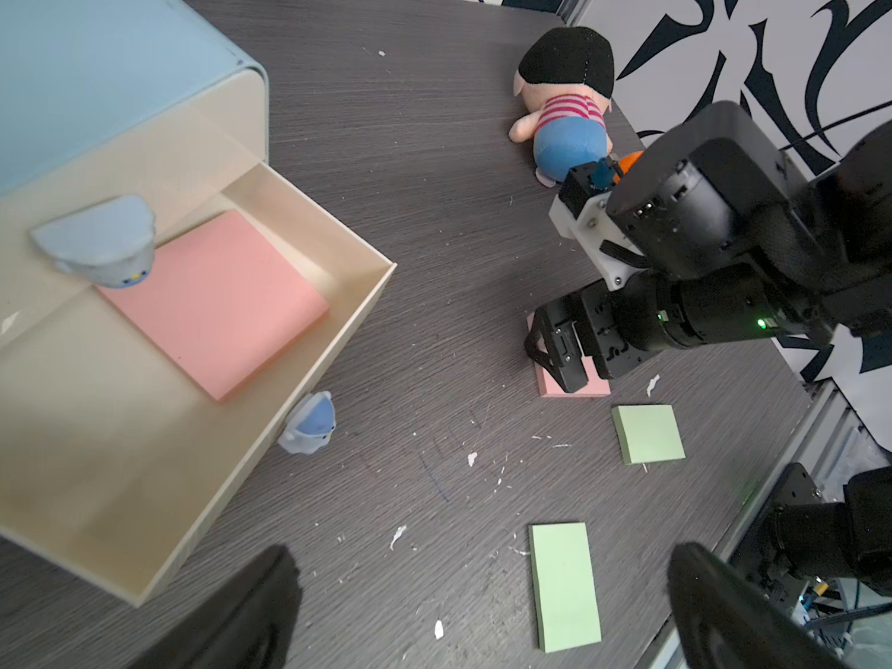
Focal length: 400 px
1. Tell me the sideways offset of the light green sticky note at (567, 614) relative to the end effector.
In the left-right direction, the light green sticky note at (567, 614) is displaced from the claw by 6.7 centimeters to the right.
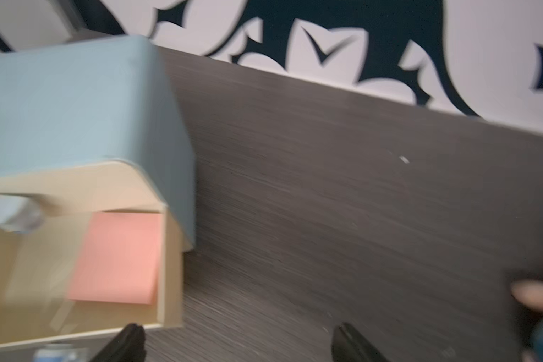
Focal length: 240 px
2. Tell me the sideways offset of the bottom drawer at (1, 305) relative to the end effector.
In the left-right direction, the bottom drawer at (1, 305) is displaced from the claw by 20.5 centimeters to the left.
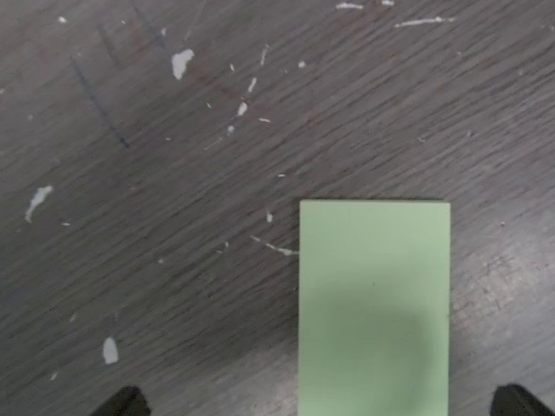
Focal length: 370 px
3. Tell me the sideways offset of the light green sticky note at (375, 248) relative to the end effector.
In the left-right direction, the light green sticky note at (375, 248) is displaced from the claw by 2.2 centimeters to the right.
